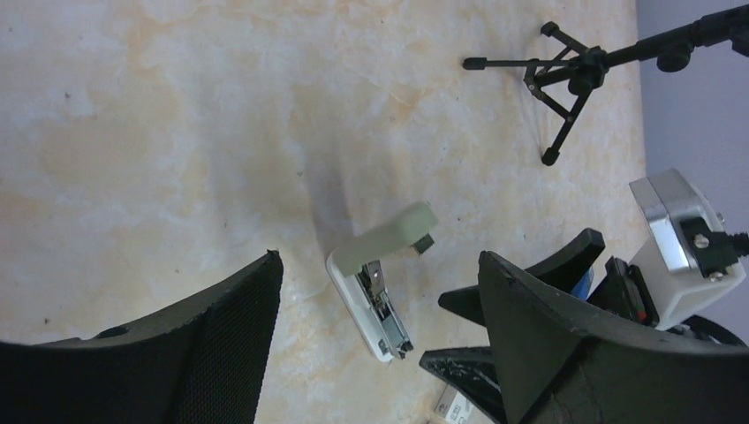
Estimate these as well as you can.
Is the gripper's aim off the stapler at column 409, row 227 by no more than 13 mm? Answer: no
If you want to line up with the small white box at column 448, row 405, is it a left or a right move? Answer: right
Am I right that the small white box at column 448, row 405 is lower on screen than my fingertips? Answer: yes
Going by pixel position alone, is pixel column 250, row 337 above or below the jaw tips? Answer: below
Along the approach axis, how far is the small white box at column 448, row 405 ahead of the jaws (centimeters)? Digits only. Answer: 0.9
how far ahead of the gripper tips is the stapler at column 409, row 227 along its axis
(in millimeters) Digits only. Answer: 39
